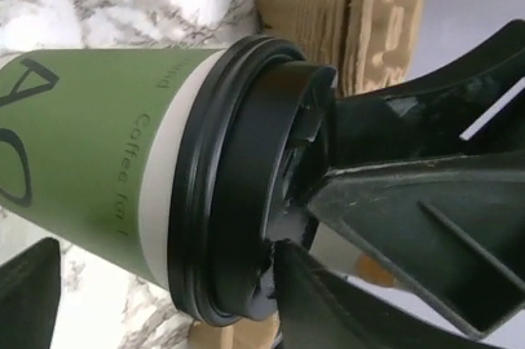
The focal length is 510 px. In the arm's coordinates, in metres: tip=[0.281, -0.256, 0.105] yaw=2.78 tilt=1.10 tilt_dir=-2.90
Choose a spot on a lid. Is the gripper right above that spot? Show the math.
Lid: at (224, 195)
Spot straight below the gripper: (45, 216)
Error right in the picture ≈ -0.007 m, after correcting for the viewing angle (in raw pixels, the point is right of the landing spot)
Error up in the picture ≈ 0.024 m
Picture right, in the arm's axes = (cos(yaw), sin(yaw)) = (cos(2.78), sin(2.78)) = (-0.935, 0.354)
Picture up, in the arm's axes = (-sin(yaw), cos(yaw)) = (-0.354, -0.935)
Move = error right · picture right + error up · picture up = -0.007 · (-0.935, 0.354) + 0.024 · (-0.354, -0.935) = (-0.002, -0.025) m
Goal = tip + move = (0.281, -0.256) + (-0.002, -0.025) = (0.279, -0.281) m
Distance to move = √((-0.002)² + (-0.025)²) = 0.025 m
Lined up (within 0.02 m)? 0.025 ≥ 0.02, so no
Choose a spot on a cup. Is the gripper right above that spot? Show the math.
Cup: at (83, 162)
Spot straight below the gripper: (45, 216)
Error right in the picture ≈ -0.011 m, after correcting for the viewing angle (in raw pixels, the point is right of the landing spot)
Error up in the picture ≈ 0.027 m
Picture right, in the arm's axes = (cos(yaw), sin(yaw)) = (cos(2.78), sin(2.78)) = (-0.935, 0.354)
Picture up, in the arm's axes = (-sin(yaw), cos(yaw)) = (-0.354, -0.935)
Move = error right · picture right + error up · picture up = -0.011 · (-0.935, 0.354) + 0.027 · (-0.354, -0.935) = (0.001, -0.029) m
Goal = tip + move = (0.281, -0.256) + (0.001, -0.029) = (0.282, -0.285) m
Distance to move = √(0.001² + (-0.029)²) = 0.029 m
Lined up (within 0.02 m)? 0.029 ≥ 0.02, so no
